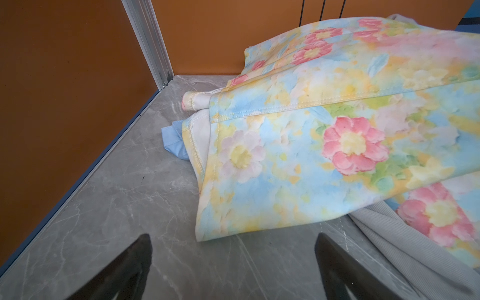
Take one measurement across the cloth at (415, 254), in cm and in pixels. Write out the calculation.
Physical size ≈ 3.2 cm
Edge pixels: (401, 273), (428, 238)
Size in the image = sqrt((428 - 401)^2 + (273 - 238)^2) = 44 px
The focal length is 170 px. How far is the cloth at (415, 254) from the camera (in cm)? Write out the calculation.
Distance from the camera = focal length * physical size / size in the image = 170 * 3.2 / 44 = 12.4 cm
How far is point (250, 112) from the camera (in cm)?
17.5
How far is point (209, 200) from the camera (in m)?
0.159
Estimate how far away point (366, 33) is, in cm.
18.4
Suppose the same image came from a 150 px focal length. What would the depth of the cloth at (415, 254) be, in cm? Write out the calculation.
Distance from the camera = focal length * physical size / size in the image = 150 * 3.2 / 44 = 10.9 cm
